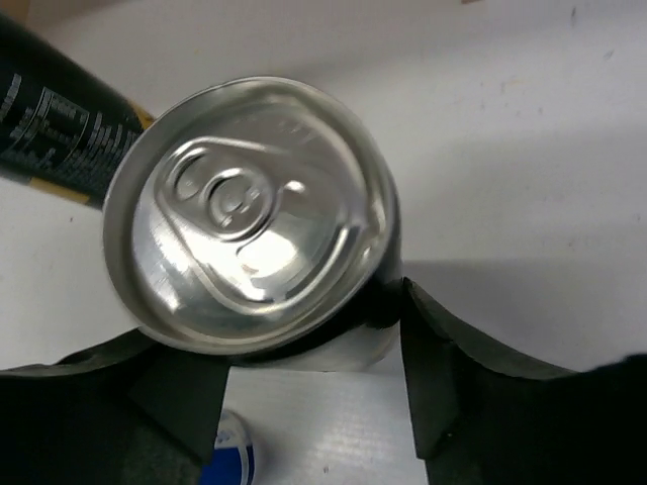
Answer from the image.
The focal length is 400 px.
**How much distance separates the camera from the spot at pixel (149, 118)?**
About 0.191 meters

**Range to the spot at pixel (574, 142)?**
About 0.193 meters

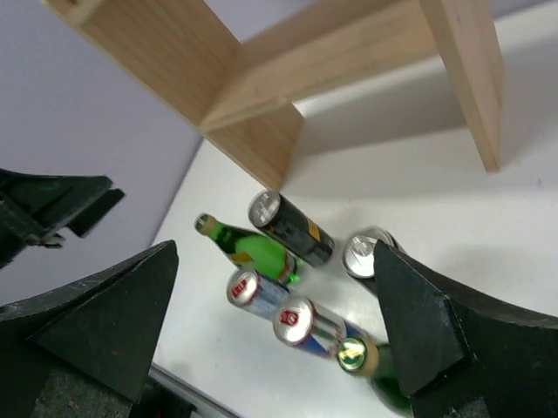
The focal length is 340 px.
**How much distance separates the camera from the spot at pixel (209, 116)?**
About 0.545 meters

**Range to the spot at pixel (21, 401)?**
About 0.068 meters

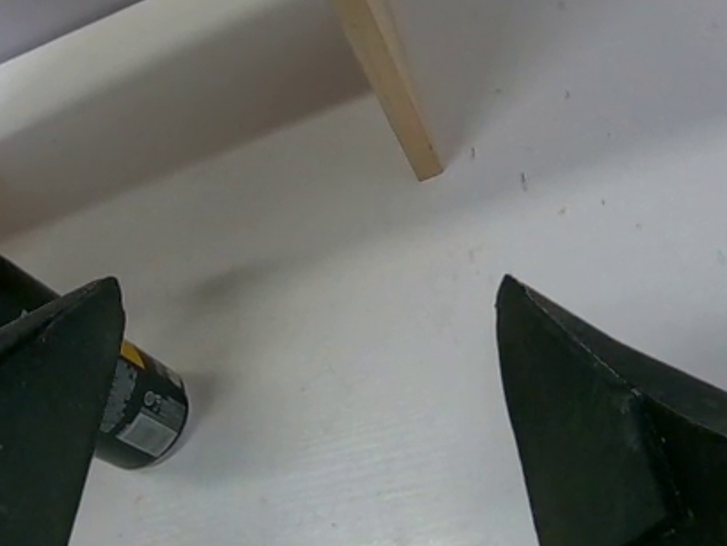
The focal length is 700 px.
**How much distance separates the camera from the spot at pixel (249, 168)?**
About 0.454 meters

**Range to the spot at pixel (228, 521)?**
About 0.342 meters

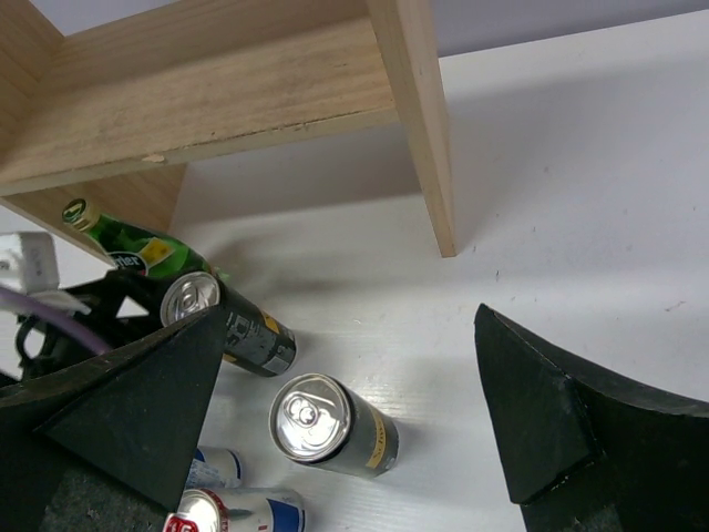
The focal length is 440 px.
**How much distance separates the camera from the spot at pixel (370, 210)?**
About 0.509 meters

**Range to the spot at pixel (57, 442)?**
About 0.071 meters

